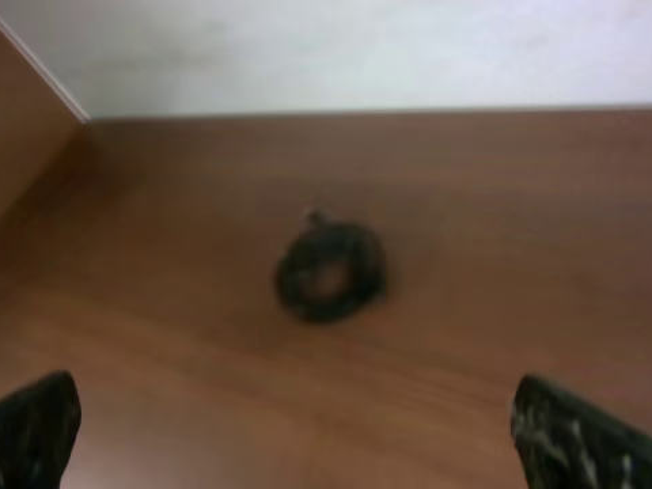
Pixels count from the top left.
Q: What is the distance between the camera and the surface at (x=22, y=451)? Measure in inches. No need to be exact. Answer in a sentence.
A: From where the picture was taken, the surface at (x=22, y=451) is about 3 in away.
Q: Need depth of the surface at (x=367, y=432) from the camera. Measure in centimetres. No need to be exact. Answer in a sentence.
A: The surface at (x=367, y=432) has a depth from the camera of 43 cm.
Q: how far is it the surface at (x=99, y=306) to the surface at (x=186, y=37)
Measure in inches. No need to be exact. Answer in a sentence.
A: The straight-line distance between the surface at (x=99, y=306) and the surface at (x=186, y=37) is 18 in.
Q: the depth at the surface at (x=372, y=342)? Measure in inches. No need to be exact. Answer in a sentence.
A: The camera is separated from the surface at (x=372, y=342) by 19 in.
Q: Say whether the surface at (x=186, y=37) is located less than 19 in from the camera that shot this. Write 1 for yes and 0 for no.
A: 0
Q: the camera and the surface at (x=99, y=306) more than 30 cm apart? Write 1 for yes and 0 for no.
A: 1
